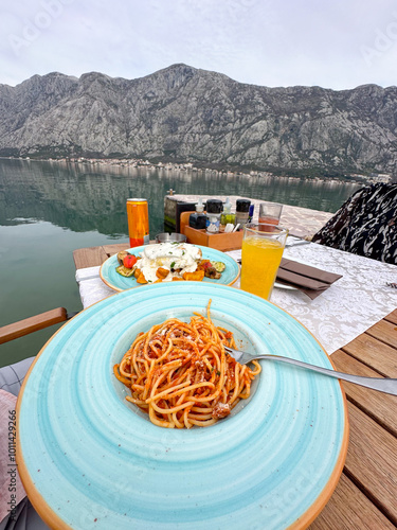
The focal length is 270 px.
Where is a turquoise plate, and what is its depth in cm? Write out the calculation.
Location: (132, 283)
Endpoints: (100, 274), (238, 265)
Size in the image = √((238 − 100)² + (274 − 265)²) = 138 px
Physical size ≈ 27.3 cm
Depth = focal length × physical size / size in the image = 270 × 27.3 / 138 = 53.4 cm
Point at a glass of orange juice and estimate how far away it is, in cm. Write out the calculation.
Location: (262, 258)
Endpoints: (255, 294), (267, 225)
Size in the image = √((267 − 255)² + (294 − 225)²) = 70 px
Physical size ≈ 12.6 cm
Depth = focal length × physical size / size in the image = 270 × 12.6 / 70 = 48.6 cm
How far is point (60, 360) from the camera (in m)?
0.31
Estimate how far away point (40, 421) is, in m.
0.26
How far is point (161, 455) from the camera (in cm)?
25.1
